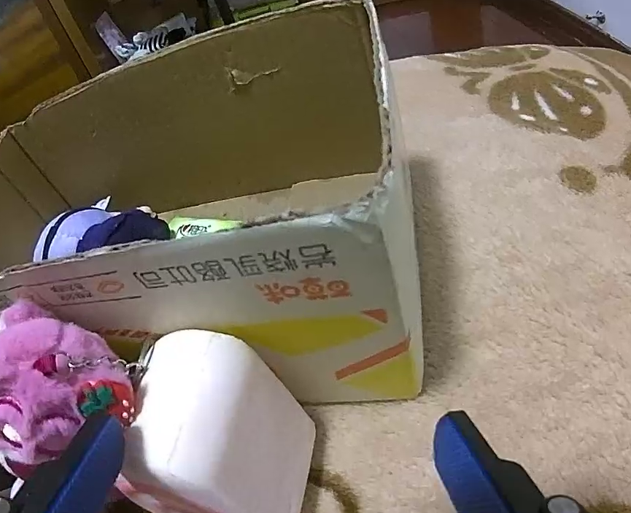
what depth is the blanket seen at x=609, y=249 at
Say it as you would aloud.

Nineteen centimetres

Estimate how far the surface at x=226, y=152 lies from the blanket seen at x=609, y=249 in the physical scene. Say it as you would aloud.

Twenty-two centimetres

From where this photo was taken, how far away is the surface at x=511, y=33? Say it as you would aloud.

One hundred forty-one centimetres

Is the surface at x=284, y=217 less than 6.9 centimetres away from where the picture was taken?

No

